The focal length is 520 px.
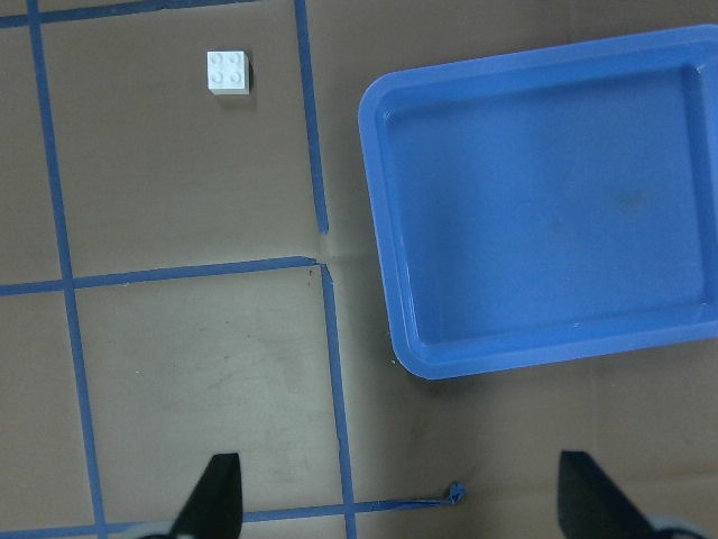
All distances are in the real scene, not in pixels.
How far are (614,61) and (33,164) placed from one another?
533 millimetres

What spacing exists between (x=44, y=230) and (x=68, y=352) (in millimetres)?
117

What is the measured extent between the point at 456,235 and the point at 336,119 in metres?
0.15

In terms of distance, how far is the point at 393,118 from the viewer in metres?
0.47

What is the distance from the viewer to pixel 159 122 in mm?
479

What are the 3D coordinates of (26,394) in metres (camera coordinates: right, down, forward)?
(-0.325, 0.121, 0.497)

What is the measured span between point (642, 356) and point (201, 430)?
1.392ft

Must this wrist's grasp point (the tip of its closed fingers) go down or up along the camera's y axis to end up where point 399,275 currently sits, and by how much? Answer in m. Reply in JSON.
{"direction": "up", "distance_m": 0.052}

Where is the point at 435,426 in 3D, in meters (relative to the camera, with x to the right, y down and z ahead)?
(0.069, 0.150, 0.495)

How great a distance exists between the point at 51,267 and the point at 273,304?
21.3 cm

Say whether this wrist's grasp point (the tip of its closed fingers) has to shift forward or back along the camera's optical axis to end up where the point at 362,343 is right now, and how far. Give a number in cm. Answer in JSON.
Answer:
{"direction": "forward", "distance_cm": 33.0}

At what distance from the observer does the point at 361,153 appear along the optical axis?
47.9 cm

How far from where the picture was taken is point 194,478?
1.643 ft

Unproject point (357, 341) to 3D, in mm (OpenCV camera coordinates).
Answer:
(-6, 69, 490)

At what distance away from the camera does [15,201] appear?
1.592ft

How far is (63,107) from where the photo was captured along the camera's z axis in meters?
0.48

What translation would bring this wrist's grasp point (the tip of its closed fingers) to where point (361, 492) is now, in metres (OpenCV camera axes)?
(-0.014, 0.157, 0.339)

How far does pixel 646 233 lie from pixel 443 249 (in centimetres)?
18.7

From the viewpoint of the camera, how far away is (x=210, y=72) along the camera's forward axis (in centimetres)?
45.6

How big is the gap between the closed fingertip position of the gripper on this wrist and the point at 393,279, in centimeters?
29.6

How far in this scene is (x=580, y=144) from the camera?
473mm

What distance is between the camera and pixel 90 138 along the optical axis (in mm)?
481
